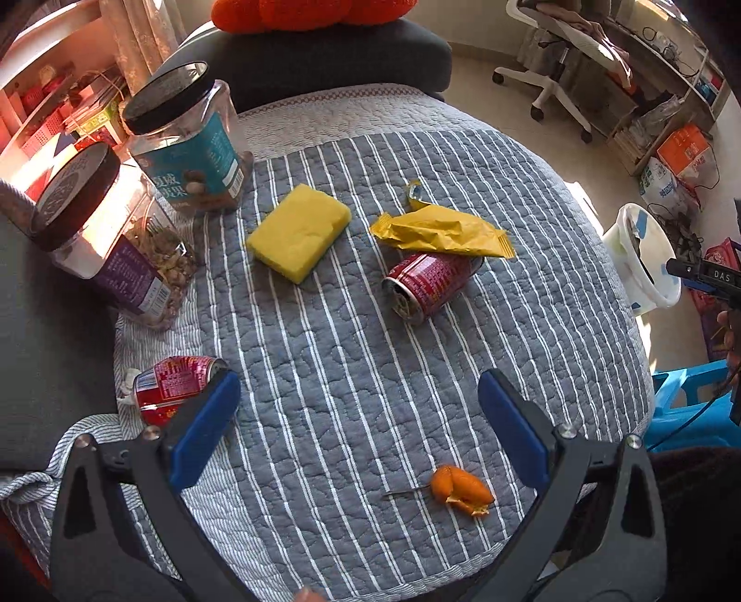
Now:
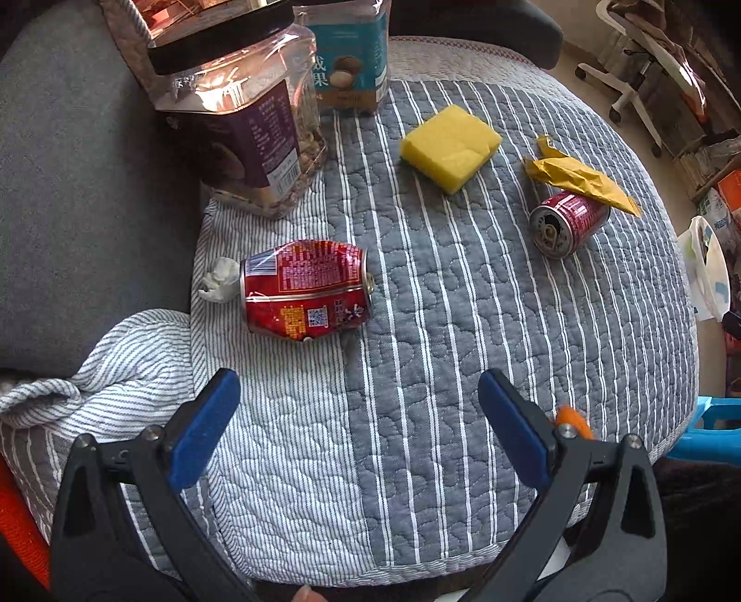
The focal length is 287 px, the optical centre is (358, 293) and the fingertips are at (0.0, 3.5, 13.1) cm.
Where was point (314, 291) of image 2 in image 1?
[185, 396]
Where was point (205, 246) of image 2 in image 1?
[120, 357]
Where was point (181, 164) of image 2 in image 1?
[86, 296]
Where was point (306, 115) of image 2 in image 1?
[161, 240]
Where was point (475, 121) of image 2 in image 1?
[321, 198]
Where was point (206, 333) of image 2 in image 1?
[131, 427]
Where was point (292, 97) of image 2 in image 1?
[136, 240]
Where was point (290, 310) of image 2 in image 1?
[173, 412]
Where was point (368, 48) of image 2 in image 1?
[204, 157]
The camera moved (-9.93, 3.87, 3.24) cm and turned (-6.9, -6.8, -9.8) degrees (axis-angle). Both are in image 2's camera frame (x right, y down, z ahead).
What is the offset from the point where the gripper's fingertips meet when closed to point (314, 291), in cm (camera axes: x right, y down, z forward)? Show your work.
In image 1: (185, 396)
Lens distortion: too large to triangulate
Estimated depth ≈ 18.2 cm
Right of the camera = (x - centre x) · depth / focal length = (314 - 358) · 18.2 / 287 = -2.8 cm
Down from the camera = (y - centre y) · depth / focal length = (291 - 293) · 18.2 / 287 = -0.1 cm
Offset = (right, down, depth) - fingertips = (-2.8, -0.1, 18.2) - (0.0, 3.5, 13.1) = (-2.8, -3.6, 5.1) cm
If I closed now, would that point be between the fingertips? no
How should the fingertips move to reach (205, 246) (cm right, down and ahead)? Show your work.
In image 1: (120, 357)
Lens distortion: too large to triangulate
Estimated depth ≈ 22.0 cm
Right of the camera ≈ -13.2 cm
Down from the camera ≈ -4.1 cm
Offset = (right, down, depth) - fingertips = (-13.2, -4.1, 22.0) - (0.0, 3.5, 13.1) = (-13.2, -7.6, 8.9) cm
If I closed now, would that point be between the fingertips? no
